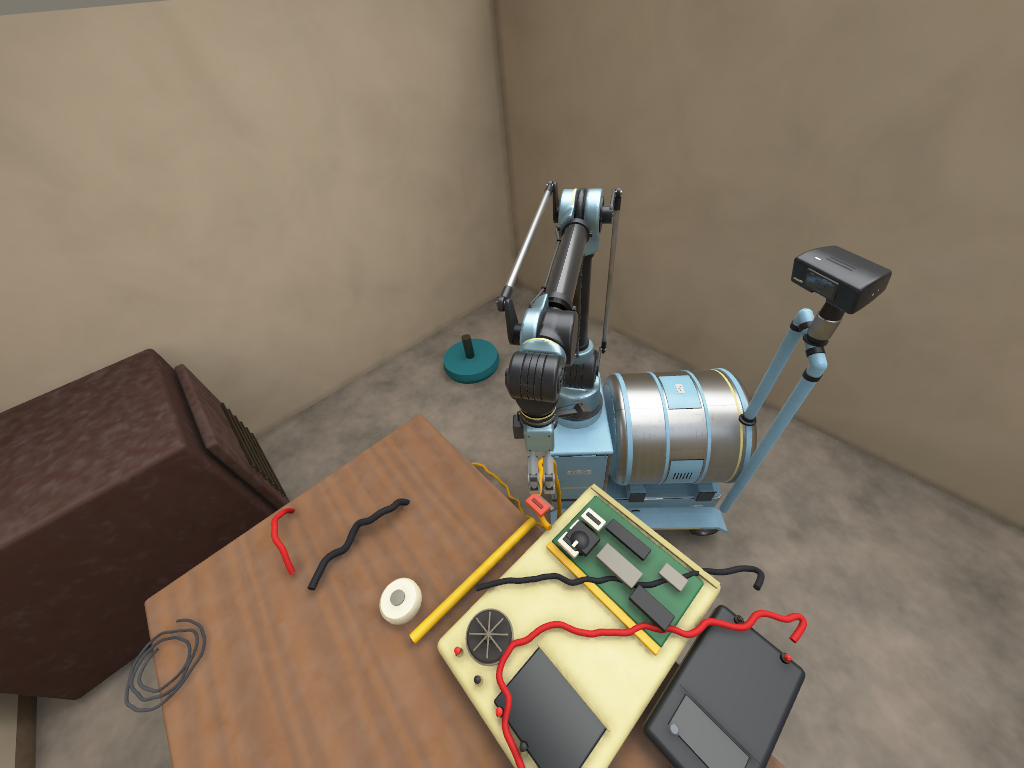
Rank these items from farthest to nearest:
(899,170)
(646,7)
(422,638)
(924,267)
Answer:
(646,7)
(924,267)
(899,170)
(422,638)

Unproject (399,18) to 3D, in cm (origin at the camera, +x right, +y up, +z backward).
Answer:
(-52.3, 169.8, -174.6)

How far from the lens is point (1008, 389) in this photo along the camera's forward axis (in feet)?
4.41

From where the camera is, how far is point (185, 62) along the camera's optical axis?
54.16 inches

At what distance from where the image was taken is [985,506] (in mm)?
1588

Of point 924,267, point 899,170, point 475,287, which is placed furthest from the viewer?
point 475,287

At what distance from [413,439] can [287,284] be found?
1374 mm

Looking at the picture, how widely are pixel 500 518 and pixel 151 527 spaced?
1266mm

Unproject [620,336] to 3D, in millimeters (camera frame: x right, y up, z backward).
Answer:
(752, 329, -2606)

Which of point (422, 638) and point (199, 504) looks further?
point (199, 504)

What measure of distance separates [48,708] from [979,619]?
3453mm

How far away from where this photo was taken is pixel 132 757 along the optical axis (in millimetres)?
1300

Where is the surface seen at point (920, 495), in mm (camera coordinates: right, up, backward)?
(1818, -496, -1673)

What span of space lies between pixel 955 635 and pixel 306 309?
310.7 cm

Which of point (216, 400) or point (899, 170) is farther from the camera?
point (216, 400)

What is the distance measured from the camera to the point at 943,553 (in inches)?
59.33

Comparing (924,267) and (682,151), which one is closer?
(924,267)

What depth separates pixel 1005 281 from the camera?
121.5cm

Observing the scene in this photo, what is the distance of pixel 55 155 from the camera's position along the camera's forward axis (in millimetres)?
1281

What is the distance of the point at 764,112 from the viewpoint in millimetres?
1426

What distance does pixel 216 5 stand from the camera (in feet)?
4.46

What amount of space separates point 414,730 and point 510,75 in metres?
2.82

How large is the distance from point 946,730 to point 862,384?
1210 millimetres
